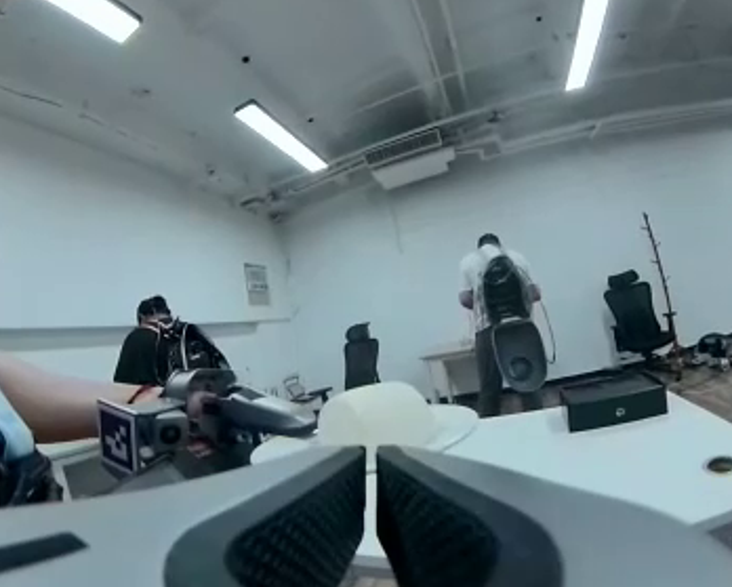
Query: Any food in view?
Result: no
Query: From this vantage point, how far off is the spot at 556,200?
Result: Estimated at 3.2 m.
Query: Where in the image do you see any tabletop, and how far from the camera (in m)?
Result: 632,459, 0.4 m
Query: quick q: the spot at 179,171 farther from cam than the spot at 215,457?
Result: yes
